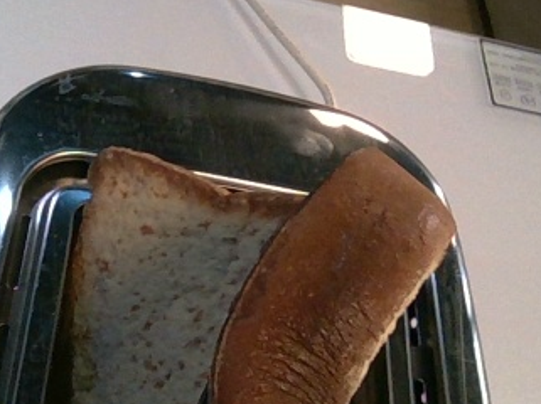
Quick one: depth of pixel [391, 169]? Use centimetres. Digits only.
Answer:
10.3
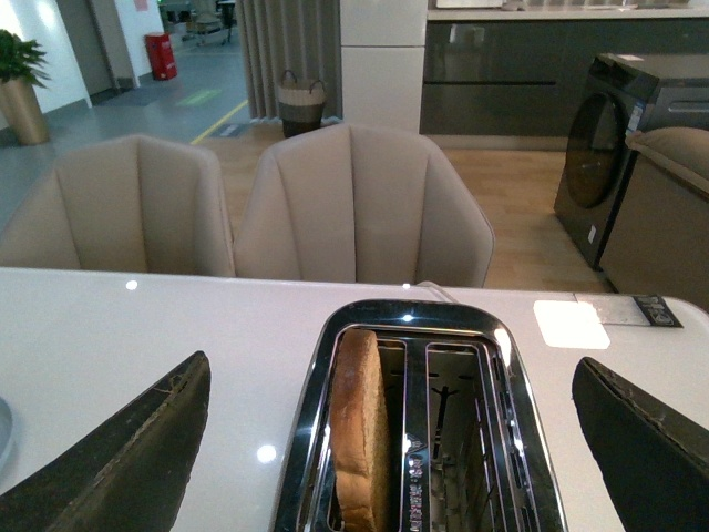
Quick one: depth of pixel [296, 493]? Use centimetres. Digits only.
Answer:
23.5
